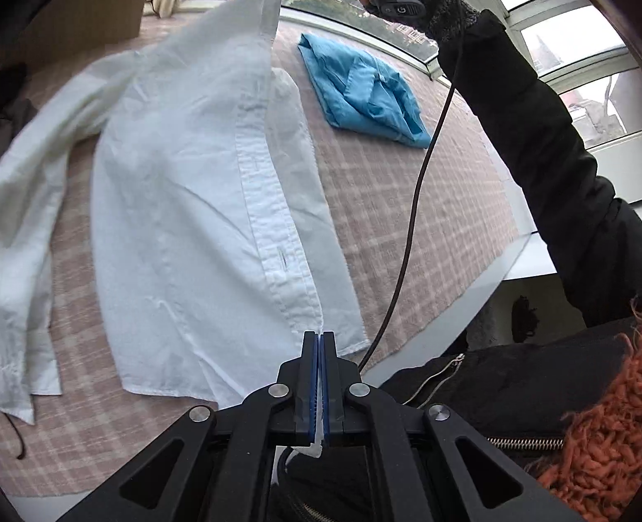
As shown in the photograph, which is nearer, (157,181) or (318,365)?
(318,365)

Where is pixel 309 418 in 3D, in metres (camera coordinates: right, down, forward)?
(-0.003, 0.048, 0.068)

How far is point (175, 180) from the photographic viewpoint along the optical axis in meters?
0.219

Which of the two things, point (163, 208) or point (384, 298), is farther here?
point (384, 298)

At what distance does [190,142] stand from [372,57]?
44.6cm

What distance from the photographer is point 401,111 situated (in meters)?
0.418

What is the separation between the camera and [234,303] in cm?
23.3

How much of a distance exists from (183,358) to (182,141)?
0.729 feet

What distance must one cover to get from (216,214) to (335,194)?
0.534 feet

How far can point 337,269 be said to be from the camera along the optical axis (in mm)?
313

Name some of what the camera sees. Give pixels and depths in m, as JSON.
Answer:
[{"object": "folded blue garment", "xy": [365, 99], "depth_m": 0.364}, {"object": "checked bench", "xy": [407, 198], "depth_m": 0.423}, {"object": "white shirt", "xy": [179, 207], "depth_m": 0.222}]

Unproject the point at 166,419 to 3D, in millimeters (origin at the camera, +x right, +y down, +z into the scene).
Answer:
(-148, 150, 176)

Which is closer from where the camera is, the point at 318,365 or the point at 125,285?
the point at 318,365

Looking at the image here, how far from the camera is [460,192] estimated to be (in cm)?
56.5

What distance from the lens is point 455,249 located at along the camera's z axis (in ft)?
1.588

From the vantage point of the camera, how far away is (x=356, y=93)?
36.7 cm

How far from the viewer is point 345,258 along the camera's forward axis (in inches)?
12.69

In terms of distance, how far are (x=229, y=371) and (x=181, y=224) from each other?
0.492ft
